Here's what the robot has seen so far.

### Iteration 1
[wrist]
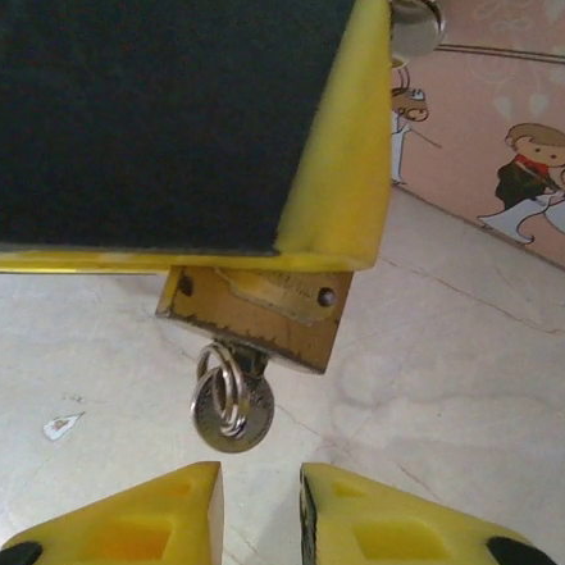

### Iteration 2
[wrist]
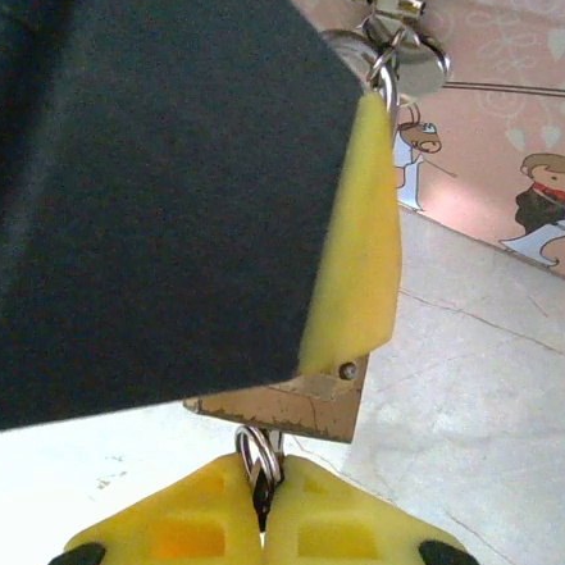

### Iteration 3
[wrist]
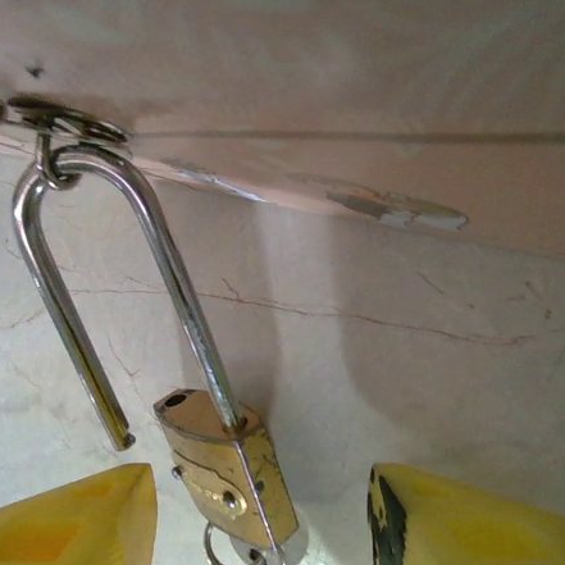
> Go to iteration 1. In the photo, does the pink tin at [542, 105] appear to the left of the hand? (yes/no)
No.
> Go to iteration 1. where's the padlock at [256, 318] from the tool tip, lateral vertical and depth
Seen from the gripper's frame, the fingertips reach the padlock at [256, 318] by moving 0.0 inches to the left, 1.4 inches up and 0.0 inches back.
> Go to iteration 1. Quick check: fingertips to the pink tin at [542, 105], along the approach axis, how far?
The gripper's remaining advance to be level with the pink tin at [542, 105] is 1.4 inches.
